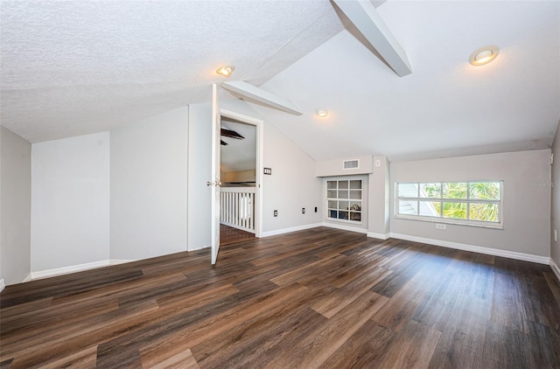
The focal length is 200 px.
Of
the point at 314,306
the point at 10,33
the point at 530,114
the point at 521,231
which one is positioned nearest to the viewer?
the point at 10,33

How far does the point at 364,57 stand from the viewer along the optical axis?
79.8 inches

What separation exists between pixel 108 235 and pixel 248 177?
374 cm

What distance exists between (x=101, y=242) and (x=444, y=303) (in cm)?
397

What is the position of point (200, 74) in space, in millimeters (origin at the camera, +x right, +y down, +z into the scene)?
(-792, -1099, 1958)

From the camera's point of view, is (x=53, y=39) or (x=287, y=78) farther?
(x=287, y=78)

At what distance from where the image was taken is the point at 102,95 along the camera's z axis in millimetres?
1723

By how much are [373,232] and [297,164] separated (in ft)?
6.48

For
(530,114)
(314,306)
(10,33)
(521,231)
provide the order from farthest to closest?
(521,231)
(530,114)
(314,306)
(10,33)

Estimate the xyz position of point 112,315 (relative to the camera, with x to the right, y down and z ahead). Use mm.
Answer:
(-1170, 913, 1366)

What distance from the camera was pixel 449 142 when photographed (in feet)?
9.13

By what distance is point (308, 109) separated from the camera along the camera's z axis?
3.10 metres

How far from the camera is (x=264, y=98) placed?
2.80 metres

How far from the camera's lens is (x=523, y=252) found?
254cm

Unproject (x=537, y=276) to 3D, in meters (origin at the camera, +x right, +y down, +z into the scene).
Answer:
(2.71, 0.97, 2.05)

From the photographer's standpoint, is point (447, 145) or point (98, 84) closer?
point (98, 84)

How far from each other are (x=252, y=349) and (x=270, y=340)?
12 centimetres

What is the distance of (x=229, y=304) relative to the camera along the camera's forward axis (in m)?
1.51

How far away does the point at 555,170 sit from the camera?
7.30ft

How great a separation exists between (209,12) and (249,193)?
119 inches

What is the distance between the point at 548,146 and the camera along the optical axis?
2.40 metres

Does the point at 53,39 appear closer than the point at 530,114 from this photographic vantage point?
Yes

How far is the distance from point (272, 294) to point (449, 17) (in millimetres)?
2619
